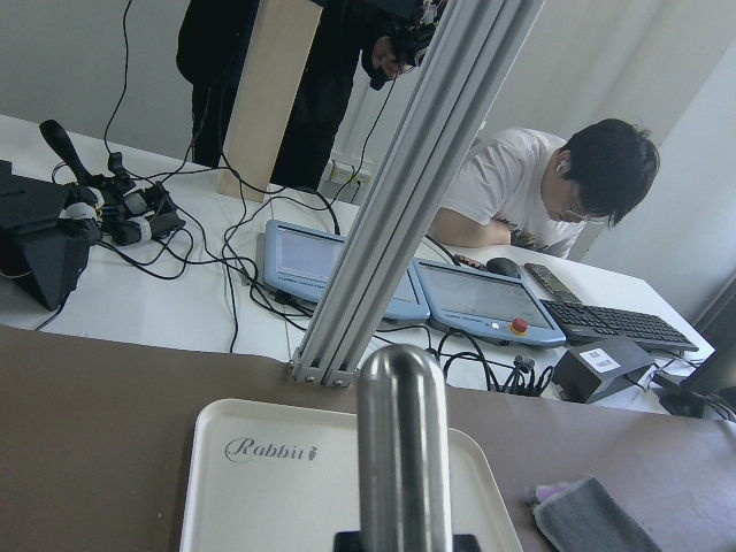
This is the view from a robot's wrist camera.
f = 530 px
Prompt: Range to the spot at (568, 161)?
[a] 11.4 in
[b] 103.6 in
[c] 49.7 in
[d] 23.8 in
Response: c

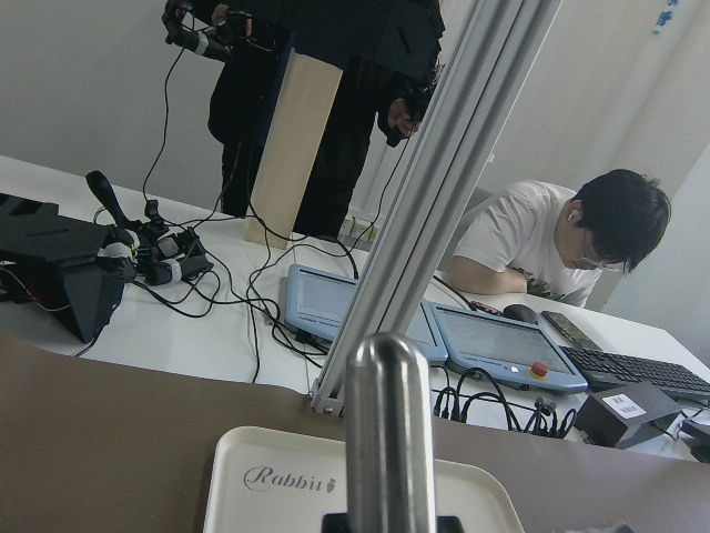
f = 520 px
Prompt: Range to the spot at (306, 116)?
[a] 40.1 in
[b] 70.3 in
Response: a

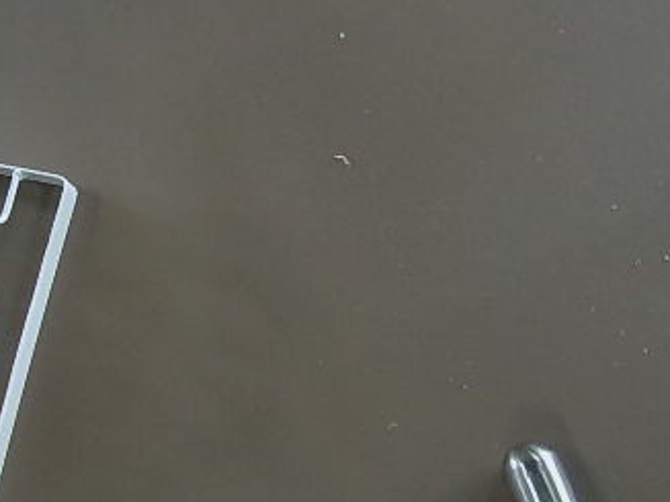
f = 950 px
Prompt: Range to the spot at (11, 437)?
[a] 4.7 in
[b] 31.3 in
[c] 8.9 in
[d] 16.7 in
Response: d

